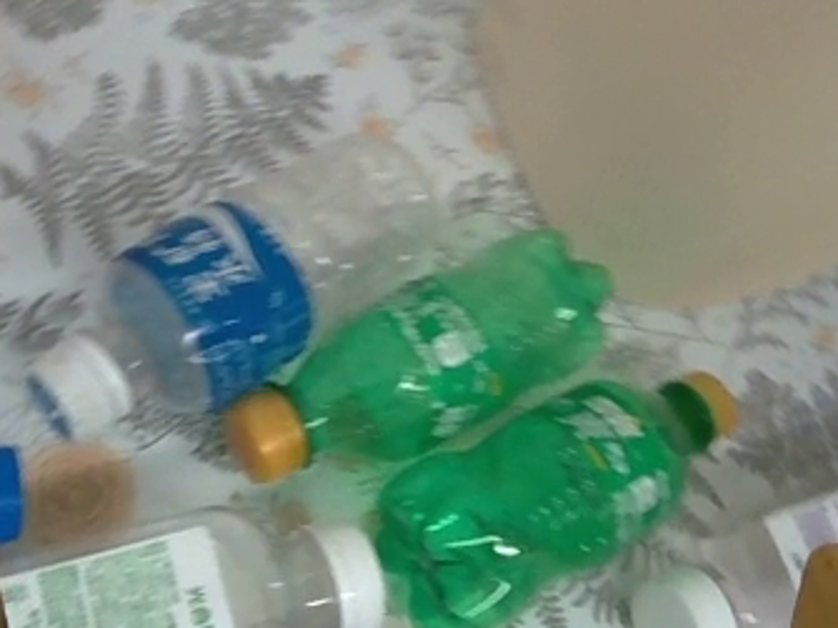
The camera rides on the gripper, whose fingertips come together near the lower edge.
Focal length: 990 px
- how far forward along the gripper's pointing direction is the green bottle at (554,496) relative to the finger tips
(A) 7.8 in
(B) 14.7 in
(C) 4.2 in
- (A) 7.8 in
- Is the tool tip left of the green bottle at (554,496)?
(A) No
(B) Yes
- (B) Yes
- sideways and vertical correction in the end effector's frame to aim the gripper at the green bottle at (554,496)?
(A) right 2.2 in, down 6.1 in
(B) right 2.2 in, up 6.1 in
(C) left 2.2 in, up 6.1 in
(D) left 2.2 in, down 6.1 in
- (A) right 2.2 in, down 6.1 in
